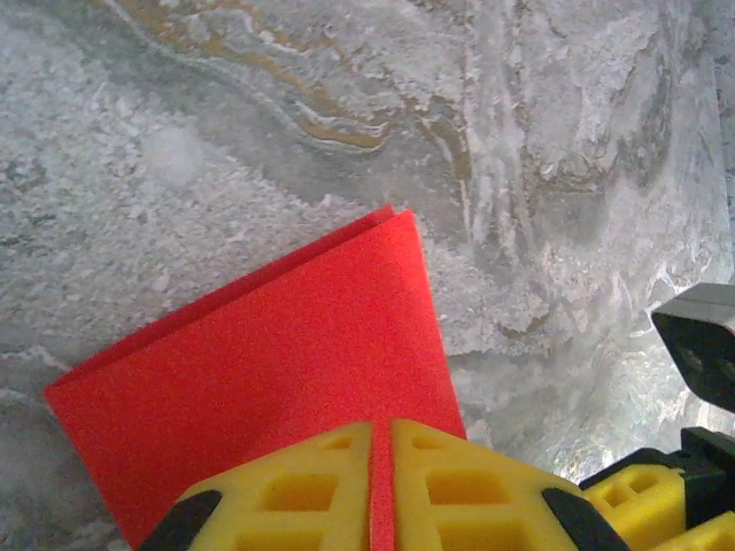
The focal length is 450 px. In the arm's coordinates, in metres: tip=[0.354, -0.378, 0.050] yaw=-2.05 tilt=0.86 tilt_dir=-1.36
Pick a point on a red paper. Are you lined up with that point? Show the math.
Red paper: at (323, 341)
Where the gripper would land if lowered straight down: (306, 420)
Gap right in the image ~ 0.005 m
Gap up in the image ~ 0.019 m
Image right, in the arm's axes = (cos(yaw), sin(yaw)) = (cos(-2.05), sin(-2.05)) = (-0.461, -0.887)
Image up, in the arm's axes = (-sin(yaw), cos(yaw)) = (0.887, -0.461)
Move = gap right * image right + gap up * image up = 0.005 * (-0.461, -0.887) + 0.019 * (0.887, -0.461) = (0.015, -0.013) m
Goal = tip + move = (0.354, -0.378) + (0.015, -0.013) = (0.369, -0.391) m
Distance to move = sqrt(0.015**2 + (-0.013)**2) = 0.01985 m
Lined up (within 0.02 m)? 0.01985 < 0.02, so yes
